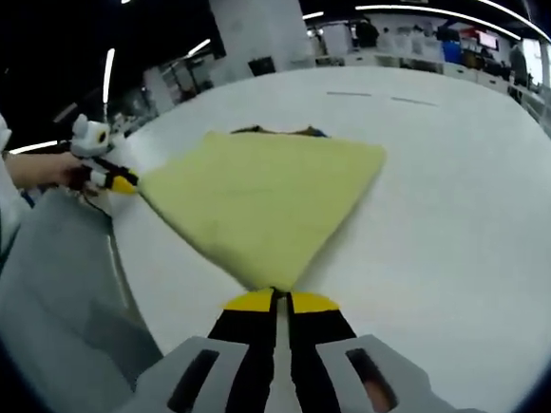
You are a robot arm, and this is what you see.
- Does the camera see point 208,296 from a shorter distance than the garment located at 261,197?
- yes
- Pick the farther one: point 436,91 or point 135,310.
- Point 436,91, it's more distant.
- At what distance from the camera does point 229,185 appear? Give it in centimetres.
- Close to 23.0 cm.
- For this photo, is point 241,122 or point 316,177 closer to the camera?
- Point 316,177 is nearer.
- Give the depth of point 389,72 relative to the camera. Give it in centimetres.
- Somewhere near 59.7 cm.
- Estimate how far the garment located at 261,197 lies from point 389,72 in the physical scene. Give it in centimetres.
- Around 83.2 cm.
